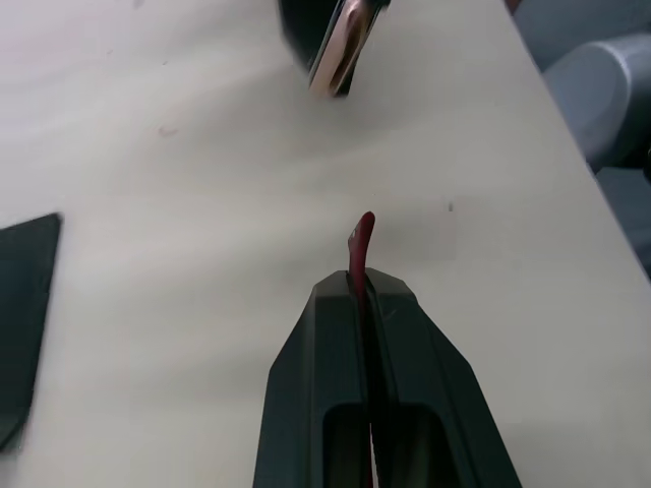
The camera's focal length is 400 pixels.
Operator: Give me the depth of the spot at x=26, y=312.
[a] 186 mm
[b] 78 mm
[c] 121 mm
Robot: a
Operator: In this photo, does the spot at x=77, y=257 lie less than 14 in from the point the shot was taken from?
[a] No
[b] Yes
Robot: b
